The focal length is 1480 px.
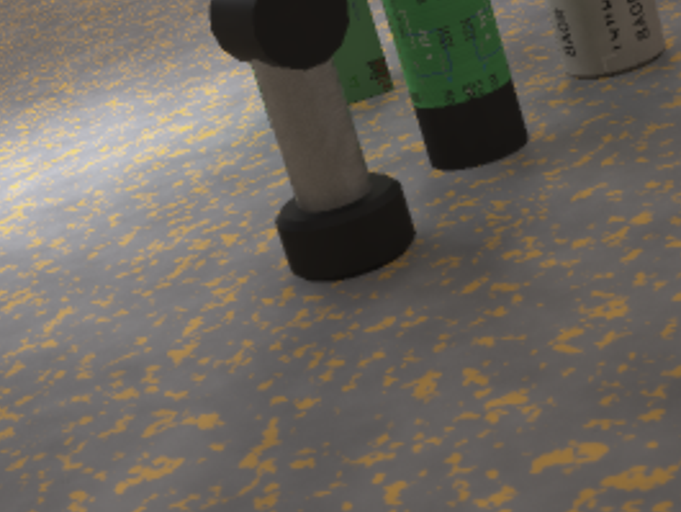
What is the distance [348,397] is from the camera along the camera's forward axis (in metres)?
0.63

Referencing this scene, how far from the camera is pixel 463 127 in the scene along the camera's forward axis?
86.1 cm

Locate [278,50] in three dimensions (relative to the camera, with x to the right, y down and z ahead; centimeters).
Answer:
(-3.0, -10.0, 71.8)

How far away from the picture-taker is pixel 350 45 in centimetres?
107.9

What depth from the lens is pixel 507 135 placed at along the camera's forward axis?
34.20 inches

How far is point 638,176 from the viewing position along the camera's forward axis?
777 millimetres

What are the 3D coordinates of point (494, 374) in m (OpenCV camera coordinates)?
(0.062, 0.048, 0.614)

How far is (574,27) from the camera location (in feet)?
3.12

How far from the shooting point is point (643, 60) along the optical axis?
952 mm

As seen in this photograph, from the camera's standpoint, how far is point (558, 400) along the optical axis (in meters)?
0.58

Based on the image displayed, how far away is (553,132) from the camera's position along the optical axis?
2.910 ft
